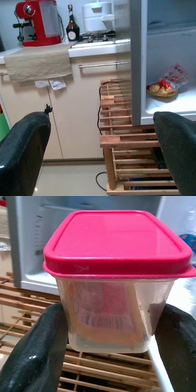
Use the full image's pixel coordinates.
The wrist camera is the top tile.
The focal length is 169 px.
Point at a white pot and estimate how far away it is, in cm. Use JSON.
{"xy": [98, 14], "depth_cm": 98.0}
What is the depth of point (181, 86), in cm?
51.4
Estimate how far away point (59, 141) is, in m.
1.026
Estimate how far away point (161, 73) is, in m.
0.540
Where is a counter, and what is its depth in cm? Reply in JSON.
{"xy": [86, 51], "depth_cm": 79.0}
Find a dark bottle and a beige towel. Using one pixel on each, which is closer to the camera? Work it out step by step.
Dark bottle: pixel (72, 29), depth ≈ 115.4 cm
Beige towel: pixel (37, 62), depth ≈ 81.1 cm
Comparison: 81.1 < 115.4
Answer: beige towel
